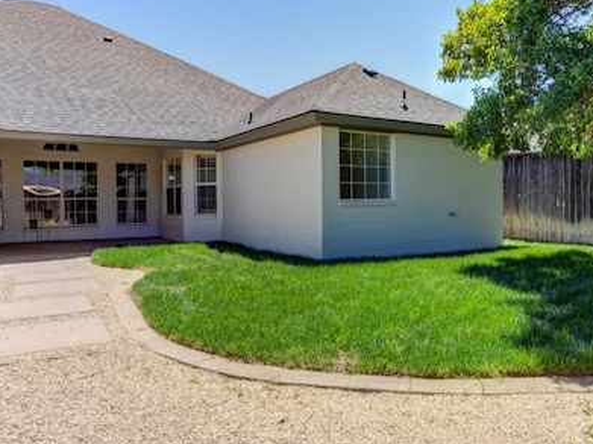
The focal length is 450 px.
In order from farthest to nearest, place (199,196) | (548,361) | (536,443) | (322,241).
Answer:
(199,196) → (322,241) → (548,361) → (536,443)

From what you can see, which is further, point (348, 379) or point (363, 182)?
point (363, 182)

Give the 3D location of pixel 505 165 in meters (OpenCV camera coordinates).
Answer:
(5.80, -1.55, 11.76)

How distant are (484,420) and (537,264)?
18.6 ft

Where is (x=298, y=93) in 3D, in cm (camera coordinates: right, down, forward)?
(10, -350, 1223)

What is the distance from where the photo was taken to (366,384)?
353cm

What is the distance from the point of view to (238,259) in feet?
30.7

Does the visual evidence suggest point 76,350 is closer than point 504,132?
Yes

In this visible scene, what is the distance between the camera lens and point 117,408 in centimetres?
346

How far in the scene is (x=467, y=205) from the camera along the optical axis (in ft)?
34.3

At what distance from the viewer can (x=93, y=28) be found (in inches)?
674

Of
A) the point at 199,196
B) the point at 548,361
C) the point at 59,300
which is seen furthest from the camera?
the point at 199,196

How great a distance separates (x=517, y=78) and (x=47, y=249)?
11.5 metres

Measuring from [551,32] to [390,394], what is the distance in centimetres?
600

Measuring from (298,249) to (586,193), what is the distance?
6909 mm

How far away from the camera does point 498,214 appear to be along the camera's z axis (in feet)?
35.7

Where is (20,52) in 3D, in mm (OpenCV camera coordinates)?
(-8093, -5114, 14658)

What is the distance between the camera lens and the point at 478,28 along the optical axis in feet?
34.0

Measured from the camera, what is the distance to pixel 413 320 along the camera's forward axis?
15.8 ft

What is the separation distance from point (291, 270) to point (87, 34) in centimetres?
1352

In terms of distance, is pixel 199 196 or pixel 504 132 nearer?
pixel 504 132

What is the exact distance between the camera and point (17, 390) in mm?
3900

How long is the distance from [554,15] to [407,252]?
5.33m
